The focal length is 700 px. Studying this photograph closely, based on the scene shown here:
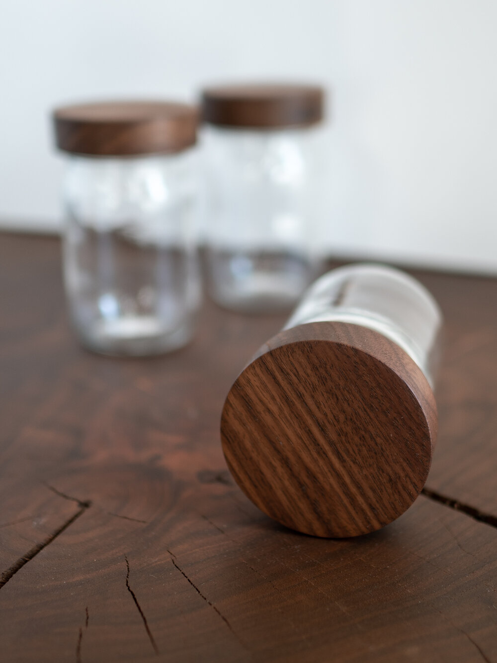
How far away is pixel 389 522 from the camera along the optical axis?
404 mm

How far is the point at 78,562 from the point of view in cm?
40

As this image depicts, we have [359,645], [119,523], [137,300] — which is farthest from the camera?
[137,300]

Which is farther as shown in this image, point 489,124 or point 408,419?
point 489,124

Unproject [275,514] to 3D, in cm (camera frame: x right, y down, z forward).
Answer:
(2, 11, 42)

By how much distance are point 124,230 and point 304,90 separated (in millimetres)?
231

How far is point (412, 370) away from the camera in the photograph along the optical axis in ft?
1.26

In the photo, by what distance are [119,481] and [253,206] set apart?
1.48ft

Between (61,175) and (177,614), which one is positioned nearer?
(177,614)

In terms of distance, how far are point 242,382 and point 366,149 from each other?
0.55 meters

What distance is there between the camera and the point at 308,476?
395 mm

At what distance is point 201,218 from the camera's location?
933 millimetres

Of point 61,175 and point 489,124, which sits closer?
point 489,124

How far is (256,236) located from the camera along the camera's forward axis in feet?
2.81

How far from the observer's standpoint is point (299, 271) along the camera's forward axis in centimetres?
82

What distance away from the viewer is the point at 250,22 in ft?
2.76

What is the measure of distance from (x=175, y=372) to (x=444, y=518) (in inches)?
11.2

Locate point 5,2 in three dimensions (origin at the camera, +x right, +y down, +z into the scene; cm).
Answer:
(-32, -44, 94)

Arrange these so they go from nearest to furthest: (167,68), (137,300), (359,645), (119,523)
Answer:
(359,645), (119,523), (137,300), (167,68)

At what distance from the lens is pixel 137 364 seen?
0.65 m

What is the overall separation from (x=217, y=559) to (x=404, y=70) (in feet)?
2.04

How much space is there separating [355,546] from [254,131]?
44cm

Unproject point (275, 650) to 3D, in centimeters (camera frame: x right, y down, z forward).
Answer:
(1, 16, 34)
